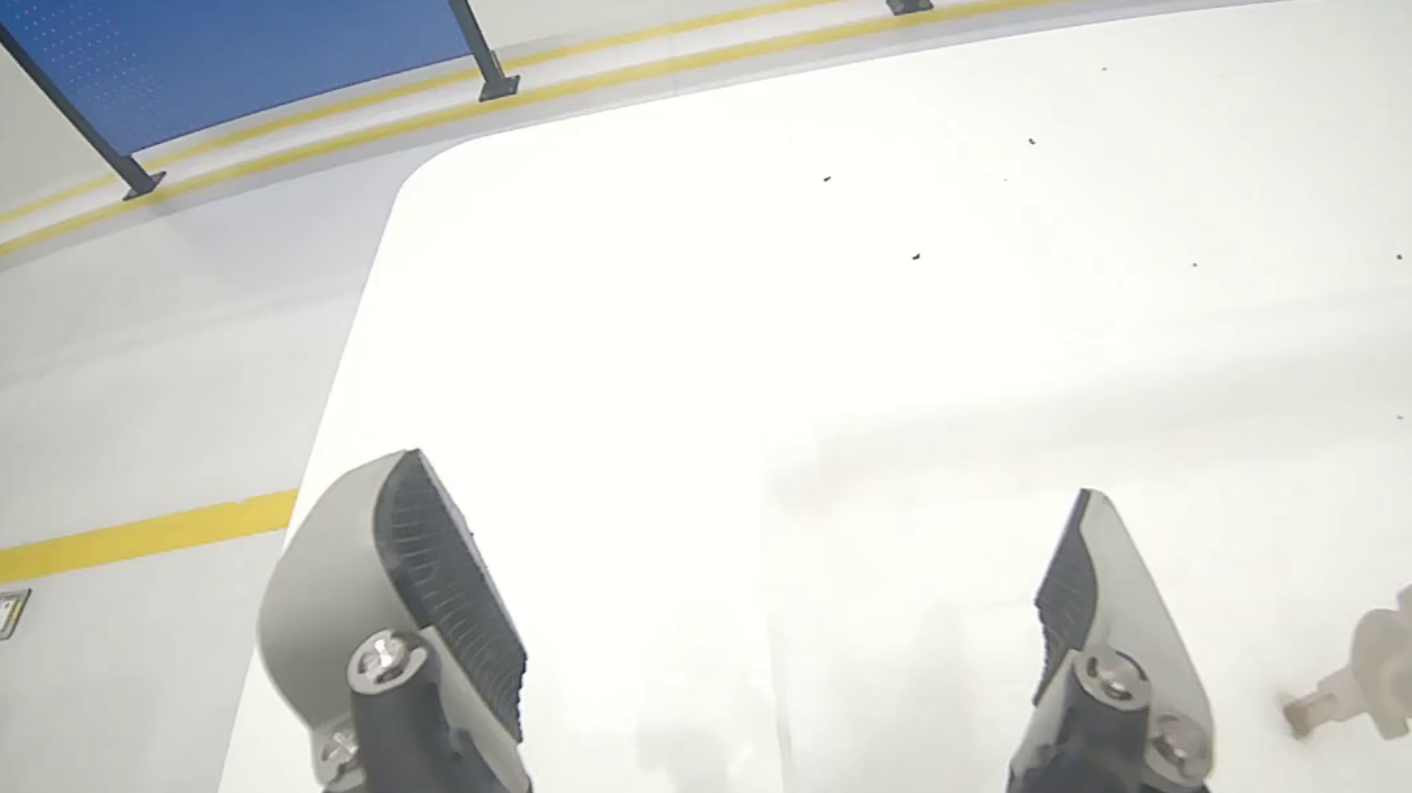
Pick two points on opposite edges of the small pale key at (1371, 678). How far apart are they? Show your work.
True span ≈ 2.2 cm
Endpoints: (1350, 646), (1407, 734)
Span in pixels = √((1407 − 1350)² + (734 − 646)²) = 105 px
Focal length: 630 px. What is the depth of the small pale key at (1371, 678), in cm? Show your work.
Depth = focal length × true span ÷ span in pixels = 630 × 2.2 ÷ 105 = 13.2 cm
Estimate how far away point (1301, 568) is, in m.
0.18
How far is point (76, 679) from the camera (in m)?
1.09
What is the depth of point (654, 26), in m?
2.14
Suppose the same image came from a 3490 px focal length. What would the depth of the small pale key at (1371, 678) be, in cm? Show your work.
Depth = focal length × true span ÷ span in pixels = 3490 × 2.2 ÷ 105 = 73.1 cm
